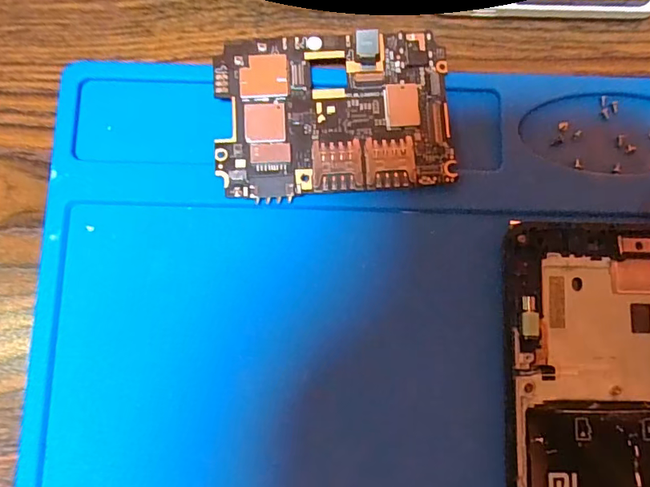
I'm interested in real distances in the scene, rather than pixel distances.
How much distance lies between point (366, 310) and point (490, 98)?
7.2 centimetres

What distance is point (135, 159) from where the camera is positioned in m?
0.150

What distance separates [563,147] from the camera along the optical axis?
14.3 cm

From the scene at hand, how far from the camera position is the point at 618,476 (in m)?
0.125

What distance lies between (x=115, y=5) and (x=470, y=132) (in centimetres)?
11.5

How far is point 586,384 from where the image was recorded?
12.8 centimetres

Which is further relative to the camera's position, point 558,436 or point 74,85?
point 74,85

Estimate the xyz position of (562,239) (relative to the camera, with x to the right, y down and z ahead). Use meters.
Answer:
(0.065, -0.001, 0.133)

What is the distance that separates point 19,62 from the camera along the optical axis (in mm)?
155

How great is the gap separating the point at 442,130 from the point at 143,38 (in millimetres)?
95

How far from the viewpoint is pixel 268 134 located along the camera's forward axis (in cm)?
14.1

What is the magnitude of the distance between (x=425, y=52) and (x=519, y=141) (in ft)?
0.125

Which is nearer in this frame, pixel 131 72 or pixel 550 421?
pixel 550 421

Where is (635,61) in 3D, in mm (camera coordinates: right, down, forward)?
(96, -57, 148)

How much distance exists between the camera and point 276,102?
0.470ft

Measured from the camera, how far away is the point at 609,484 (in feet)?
0.410

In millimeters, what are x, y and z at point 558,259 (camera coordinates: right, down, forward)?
(64, 4, 133)

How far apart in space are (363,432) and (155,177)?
9.4 centimetres

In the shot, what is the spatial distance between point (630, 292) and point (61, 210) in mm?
160

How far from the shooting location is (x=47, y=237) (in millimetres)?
143

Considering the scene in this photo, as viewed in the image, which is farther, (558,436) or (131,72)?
(131,72)
